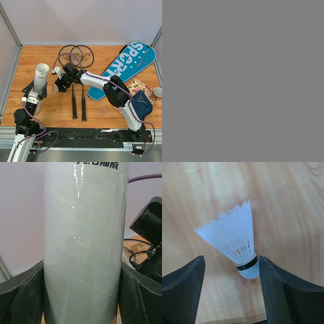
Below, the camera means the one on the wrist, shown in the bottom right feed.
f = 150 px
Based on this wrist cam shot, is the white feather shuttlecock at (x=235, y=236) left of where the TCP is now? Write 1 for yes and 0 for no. 0
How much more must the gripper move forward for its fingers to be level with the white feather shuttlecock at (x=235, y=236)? around 0.034 meters
